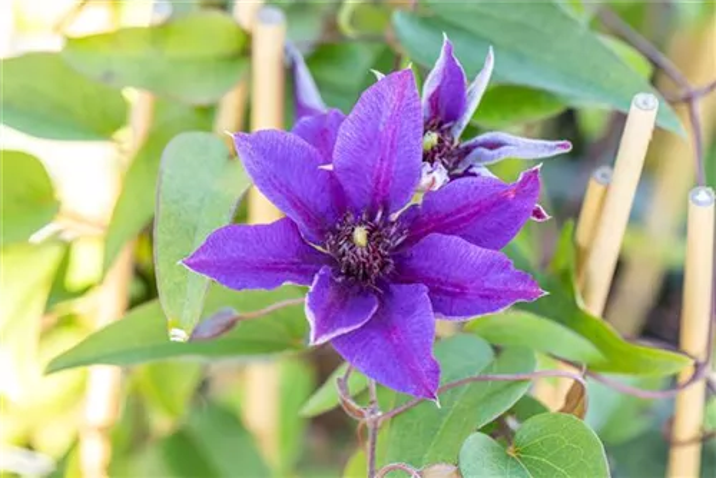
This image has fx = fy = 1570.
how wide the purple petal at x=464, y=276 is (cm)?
2.0 centimeters

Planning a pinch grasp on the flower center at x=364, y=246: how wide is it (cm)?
2.1 centimeters

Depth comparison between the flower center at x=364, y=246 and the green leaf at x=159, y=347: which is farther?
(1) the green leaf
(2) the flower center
(1) the green leaf

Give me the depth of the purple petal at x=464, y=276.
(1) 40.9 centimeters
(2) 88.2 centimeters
(1) 40.9 centimeters

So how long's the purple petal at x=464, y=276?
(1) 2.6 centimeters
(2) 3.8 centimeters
(2) 3.8 centimeters

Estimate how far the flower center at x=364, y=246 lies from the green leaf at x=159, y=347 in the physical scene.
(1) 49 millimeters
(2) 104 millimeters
(2) 104 millimeters

